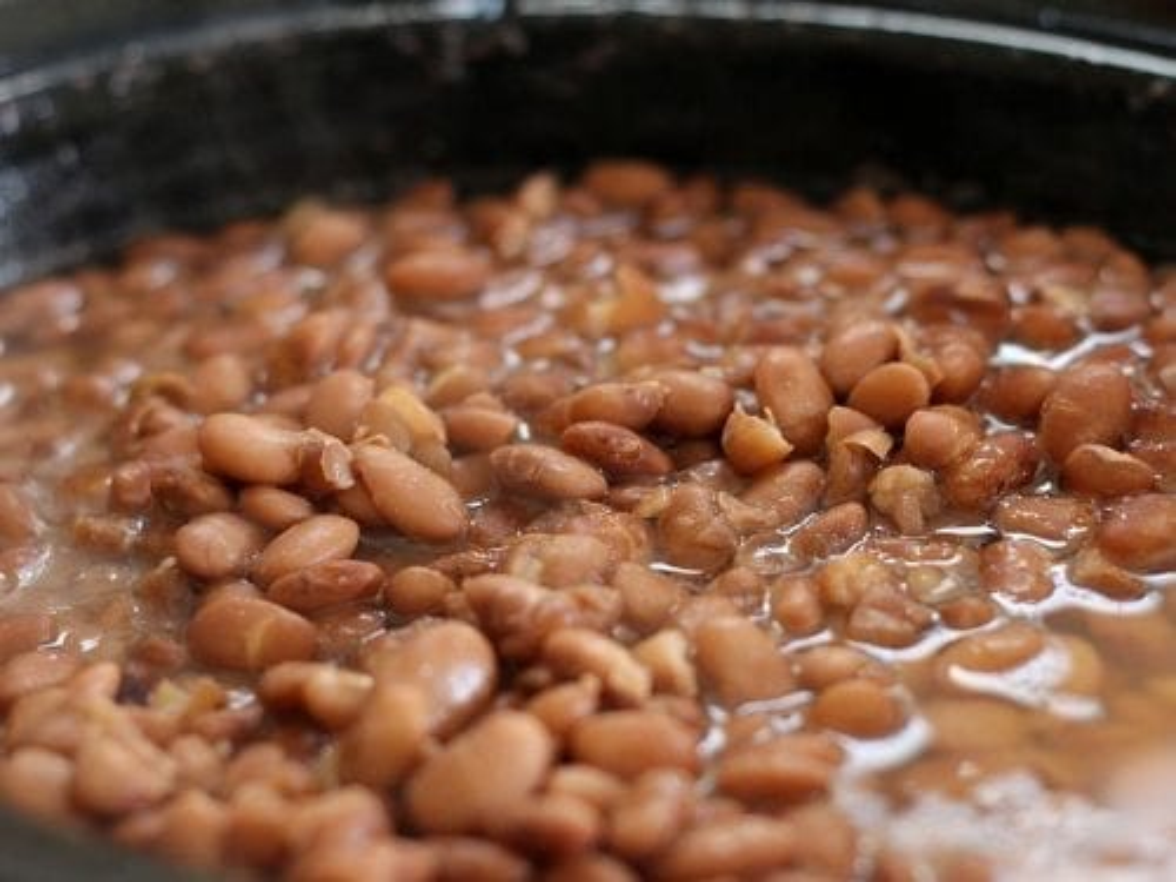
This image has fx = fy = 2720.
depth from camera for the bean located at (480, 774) 23.9 centimeters
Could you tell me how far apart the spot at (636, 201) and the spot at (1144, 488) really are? 9.4 centimeters
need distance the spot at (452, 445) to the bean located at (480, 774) 6.5 centimeters
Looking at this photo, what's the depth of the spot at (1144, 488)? 28.4 centimeters
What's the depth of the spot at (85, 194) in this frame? 35.0 centimeters
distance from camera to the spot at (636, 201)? 35.4 centimeters
